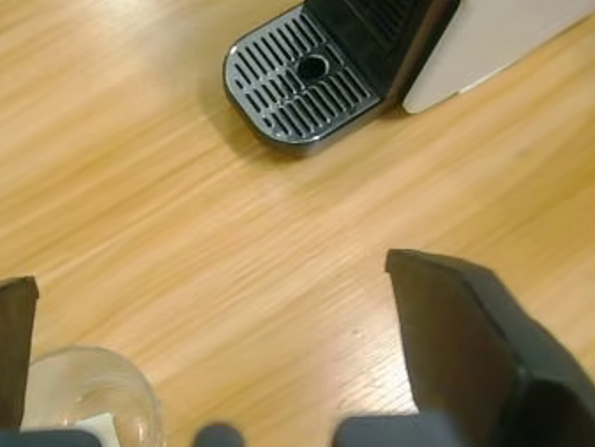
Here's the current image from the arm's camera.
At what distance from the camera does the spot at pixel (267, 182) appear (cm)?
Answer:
Roughly 34.4 centimeters.
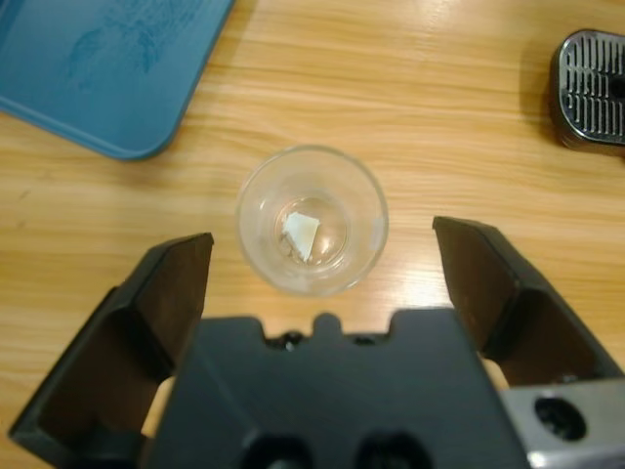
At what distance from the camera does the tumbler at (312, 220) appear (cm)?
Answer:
Roughly 21.6 centimeters.
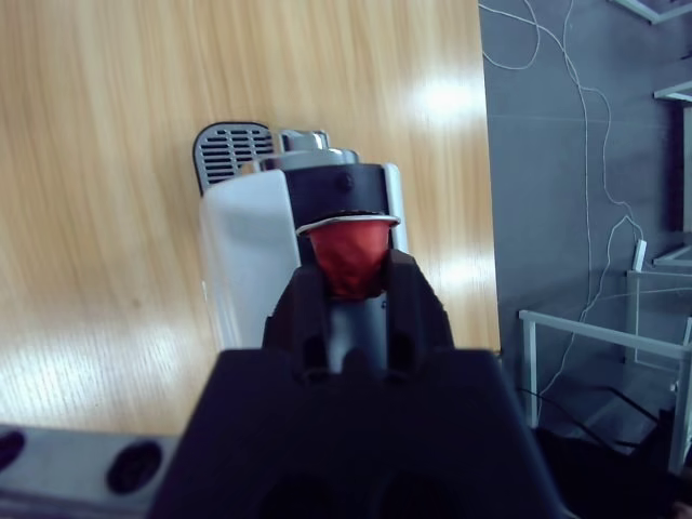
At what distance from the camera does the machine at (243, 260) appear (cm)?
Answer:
Roughly 14.3 centimeters.
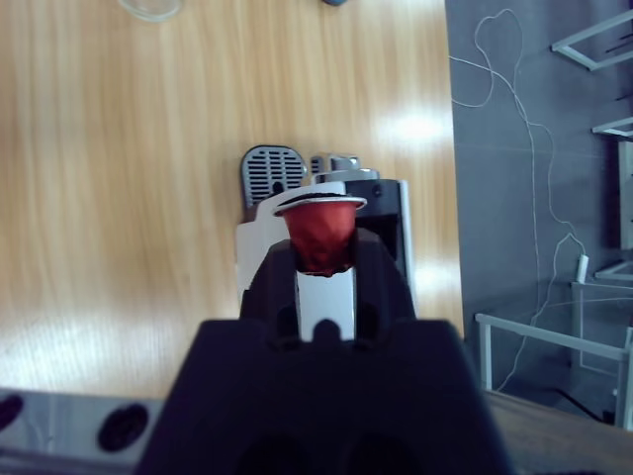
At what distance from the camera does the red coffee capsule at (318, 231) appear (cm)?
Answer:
Roughly 10.7 centimeters.
